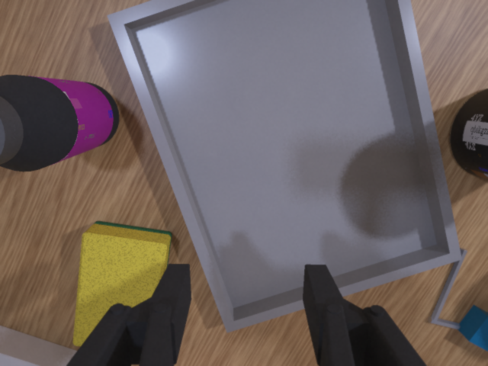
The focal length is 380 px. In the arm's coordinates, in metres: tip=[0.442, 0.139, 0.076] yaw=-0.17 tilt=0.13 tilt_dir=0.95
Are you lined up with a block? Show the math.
Block: at (476, 327)
Spot straight below the gripper: (239, 208)
Error right in the image ~ 0.185 m
Error up in the image ~ -0.097 m
Image right, in the arm's axes = (cos(yaw), sin(yaw)) = (cos(-0.17), sin(-0.17)) = (0.986, -0.169)
Image up, in the arm's axes = (-sin(yaw), cos(yaw)) = (0.169, 0.986)
Move = error right * image right + error up * image up = 0.185 * (0.986, -0.169) + (-0.097) * (0.169, 0.986) = (0.166, -0.127) m
New position = tip + move = (0.442, 0.139) + (0.166, -0.127) = (0.608, 0.012) m
Distance to move = sqrt(0.166**2 + (-0.127)**2) = 0.209 m
Lined up (within 0.02 m)? 0.209 >= 0.02, so no
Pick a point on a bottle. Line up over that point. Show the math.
Bottle: at (52, 120)
Spot straight below the gripper: (239, 208)
Error right in the image ~ -0.087 m
Error up in the image ~ 0.069 m
Image right, in the arm's axes = (cos(yaw), sin(yaw)) = (cos(-0.17), sin(-0.17)) = (0.986, -0.169)
Image up, in the arm's axes = (-sin(yaw), cos(yaw)) = (0.169, 0.986)
Move = error right * image right + error up * image up = -0.087 * (0.986, -0.169) + 0.069 * (0.169, 0.986) = (-0.074, 0.083) m
New position = tip + move = (0.442, 0.139) + (-0.074, 0.083) = (0.368, 0.222) m
Distance to move = sqrt((-0.074)**2 + 0.083**2) = 0.111 m
Already lined up (within 0.02 m)? 0.111 >= 0.02, so no
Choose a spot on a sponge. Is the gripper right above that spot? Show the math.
Sponge: at (117, 271)
Spot straight below the gripper: (239, 208)
Error right in the image ~ -0.085 m
Error up in the image ~ -0.037 m
Image right, in the arm's axes = (cos(yaw), sin(yaw)) = (cos(-0.17), sin(-0.17)) = (0.986, -0.169)
Image up, in the arm's axes = (-sin(yaw), cos(yaw)) = (0.169, 0.986)
Move = error right * image right + error up * image up = -0.085 * (0.986, -0.169) + (-0.037) * (0.169, 0.986) = (-0.090, -0.022) m
New position = tip + move = (0.442, 0.139) + (-0.090, -0.022) = (0.352, 0.117) m
Distance to move = sqrt((-0.090)**2 + (-0.022)**2) = 0.093 m
Lined up (within 0.02 m)? 0.093 >= 0.02, so no
